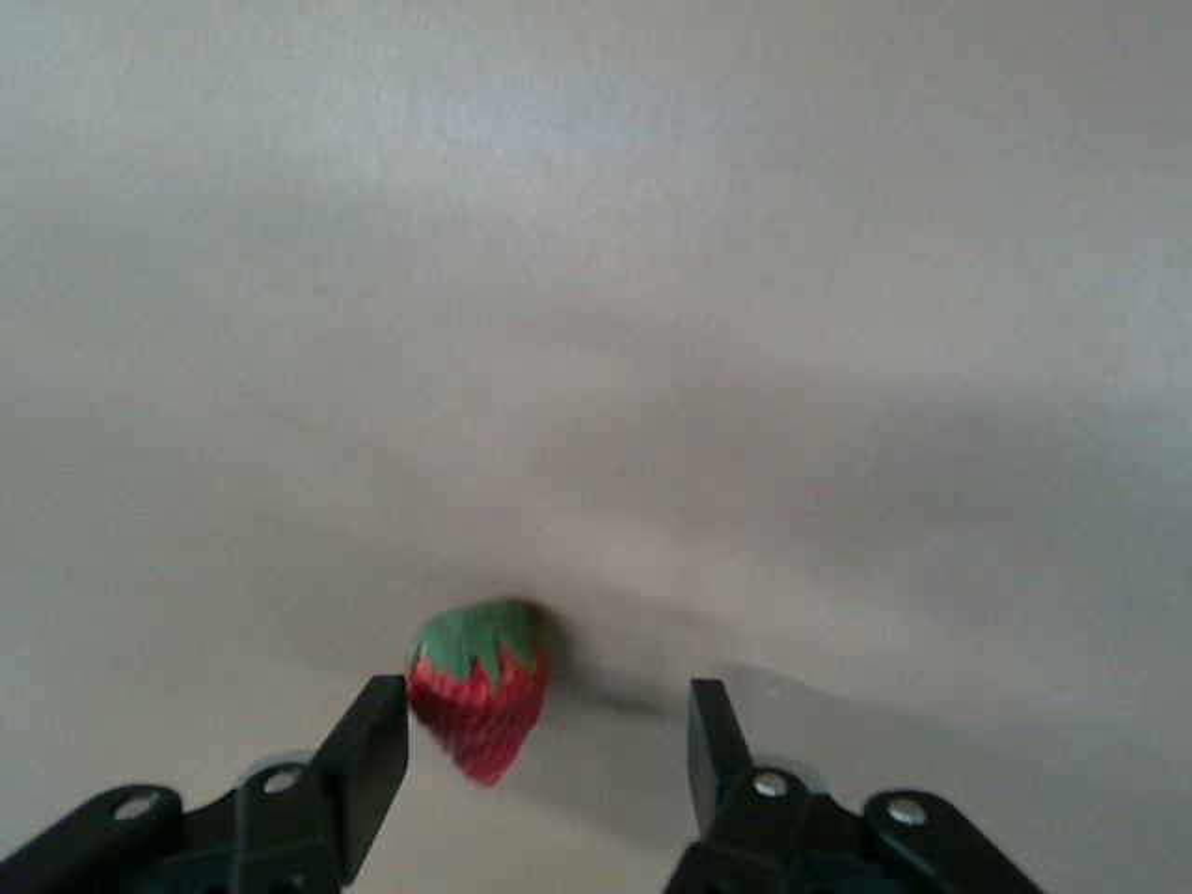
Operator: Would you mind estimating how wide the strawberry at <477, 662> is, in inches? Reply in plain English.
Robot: The real width of the strawberry at <477, 662> is roughly 1 inch.
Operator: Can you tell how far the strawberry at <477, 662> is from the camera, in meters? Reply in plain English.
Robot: Seen from the camera, the strawberry at <477, 662> lies at a depth of 0.15 meters.
